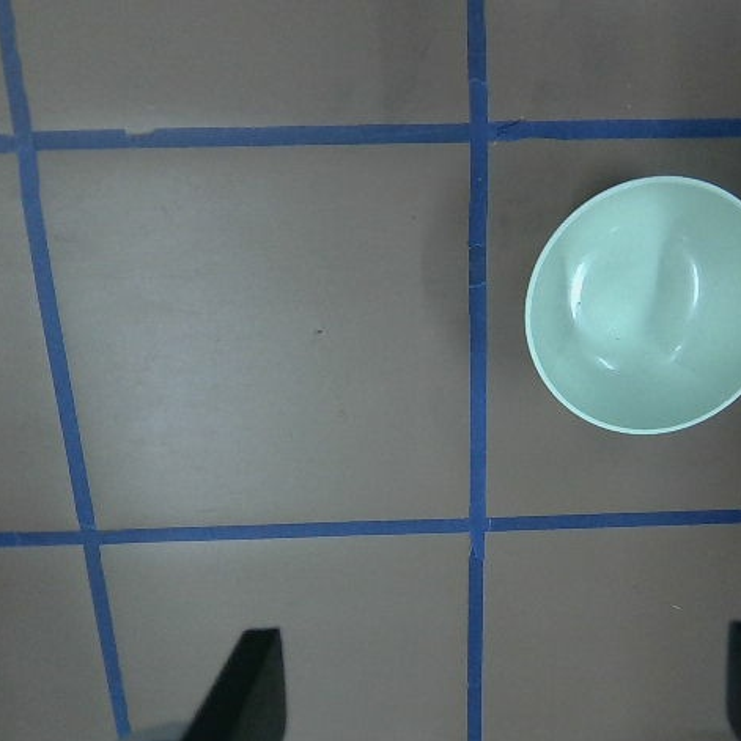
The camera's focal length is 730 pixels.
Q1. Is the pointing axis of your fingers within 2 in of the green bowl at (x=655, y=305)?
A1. no

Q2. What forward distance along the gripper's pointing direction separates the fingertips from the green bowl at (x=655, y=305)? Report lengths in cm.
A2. 27.8

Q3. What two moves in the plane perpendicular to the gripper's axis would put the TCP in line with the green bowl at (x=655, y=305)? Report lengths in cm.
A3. right by 10.9 and up by 6.9

